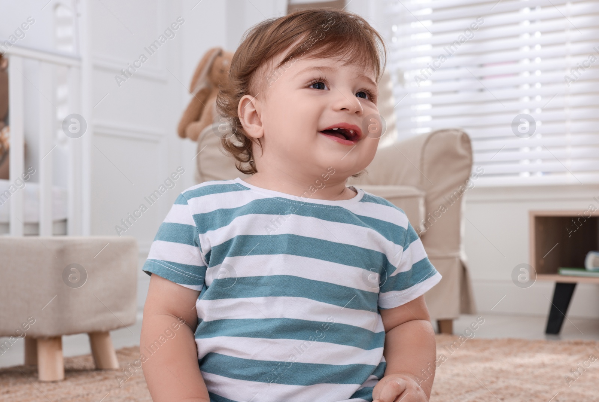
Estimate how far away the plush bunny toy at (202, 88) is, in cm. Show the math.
Endpoints: (218, 47), (190, 139)
Actual size: about 35.1 cm
Apparent size = sqrt((218 - 190)^2 + (139 - 47)^2) = 96 px
Focal length: about 540 px
Distance = focal length * actual size / apparent size = 540 * 35.1 / 96 = 197.4 cm
